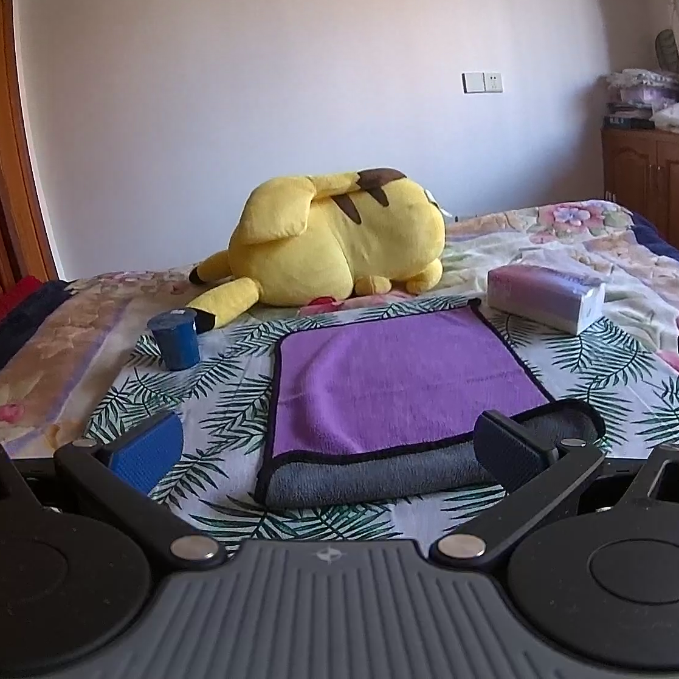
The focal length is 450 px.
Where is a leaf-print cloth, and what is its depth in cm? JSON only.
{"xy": [218, 382], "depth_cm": 52.6}
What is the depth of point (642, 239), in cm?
86.5
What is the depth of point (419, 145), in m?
1.65
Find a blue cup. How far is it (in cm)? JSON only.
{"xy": [174, 340], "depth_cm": 54.3}
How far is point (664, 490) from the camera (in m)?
0.07
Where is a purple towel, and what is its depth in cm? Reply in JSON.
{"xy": [397, 375], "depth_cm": 48.5}
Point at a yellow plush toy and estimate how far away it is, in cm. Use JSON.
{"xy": [340, 242], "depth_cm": 75.0}
